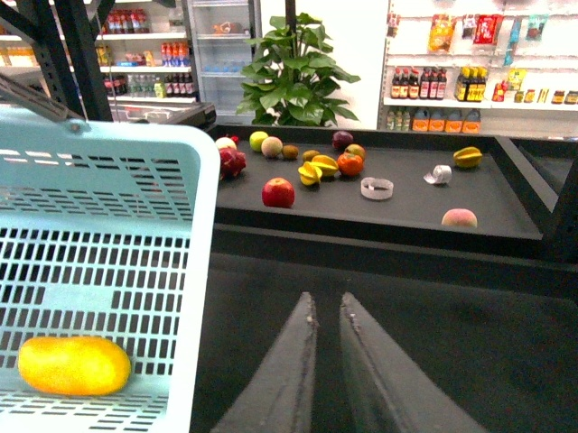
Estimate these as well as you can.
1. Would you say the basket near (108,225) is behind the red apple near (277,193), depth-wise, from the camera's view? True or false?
False
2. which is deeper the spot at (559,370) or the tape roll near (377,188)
The tape roll near (377,188)
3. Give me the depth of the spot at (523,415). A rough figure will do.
~50 centimetres
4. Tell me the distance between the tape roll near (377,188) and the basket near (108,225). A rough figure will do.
~80 centimetres
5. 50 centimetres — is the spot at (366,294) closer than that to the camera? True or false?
False
